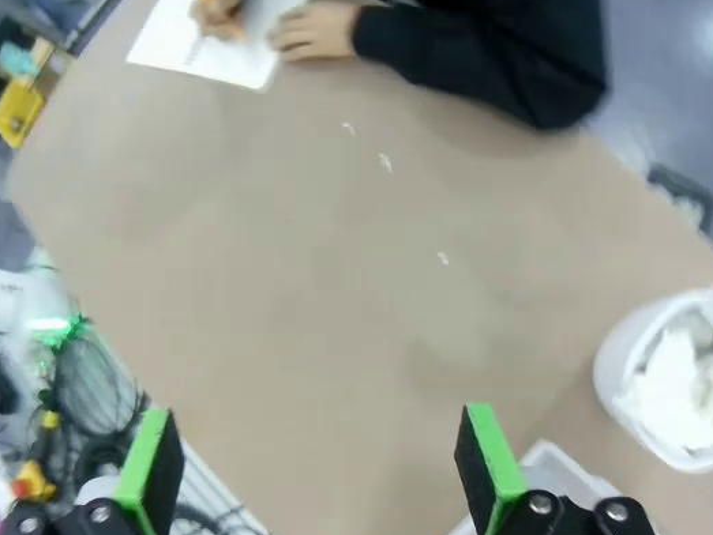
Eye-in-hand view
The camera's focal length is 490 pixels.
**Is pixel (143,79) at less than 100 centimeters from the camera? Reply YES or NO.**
YES

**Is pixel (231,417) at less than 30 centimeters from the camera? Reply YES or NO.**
NO

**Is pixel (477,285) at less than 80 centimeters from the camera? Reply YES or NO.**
YES

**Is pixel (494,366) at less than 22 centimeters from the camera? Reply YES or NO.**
NO

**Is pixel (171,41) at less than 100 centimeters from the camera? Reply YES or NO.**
YES

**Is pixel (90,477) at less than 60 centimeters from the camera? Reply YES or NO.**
NO

